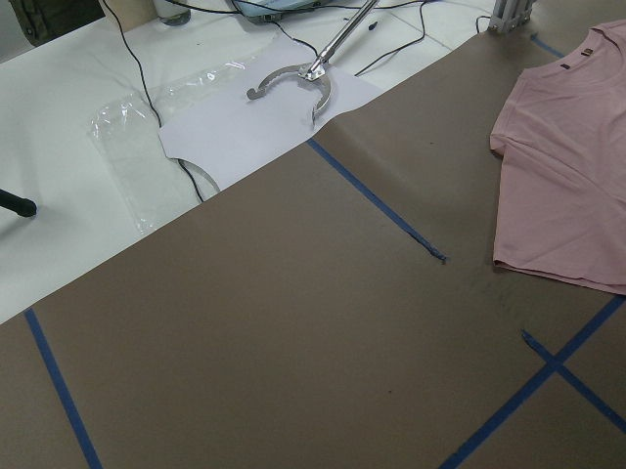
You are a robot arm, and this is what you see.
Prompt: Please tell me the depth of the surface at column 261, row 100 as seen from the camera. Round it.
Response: 82 cm

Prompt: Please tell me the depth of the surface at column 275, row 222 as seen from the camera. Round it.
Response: 56 cm

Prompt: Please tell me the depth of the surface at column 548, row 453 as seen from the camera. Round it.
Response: 40 cm

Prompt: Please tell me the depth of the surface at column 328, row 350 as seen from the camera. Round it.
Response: 47 cm

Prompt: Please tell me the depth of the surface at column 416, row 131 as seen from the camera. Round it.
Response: 62 cm

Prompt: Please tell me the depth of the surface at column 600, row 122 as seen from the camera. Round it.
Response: 61 cm

